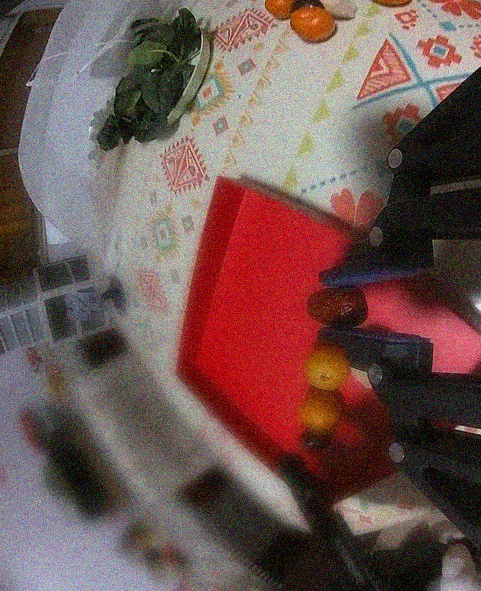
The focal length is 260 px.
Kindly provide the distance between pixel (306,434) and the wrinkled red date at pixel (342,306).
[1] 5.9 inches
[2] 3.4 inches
1
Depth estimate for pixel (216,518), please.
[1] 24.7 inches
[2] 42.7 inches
2
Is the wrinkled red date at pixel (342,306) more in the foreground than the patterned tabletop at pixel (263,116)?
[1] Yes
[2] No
1
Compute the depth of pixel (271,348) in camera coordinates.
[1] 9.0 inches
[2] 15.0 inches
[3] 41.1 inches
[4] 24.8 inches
1
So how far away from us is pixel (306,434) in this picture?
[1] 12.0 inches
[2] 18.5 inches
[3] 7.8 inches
3
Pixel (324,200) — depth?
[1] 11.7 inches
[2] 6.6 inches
2
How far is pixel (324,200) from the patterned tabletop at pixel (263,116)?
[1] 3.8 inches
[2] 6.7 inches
1
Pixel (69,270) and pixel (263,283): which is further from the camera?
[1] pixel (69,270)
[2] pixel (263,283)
1
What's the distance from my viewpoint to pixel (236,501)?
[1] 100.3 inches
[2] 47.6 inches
2
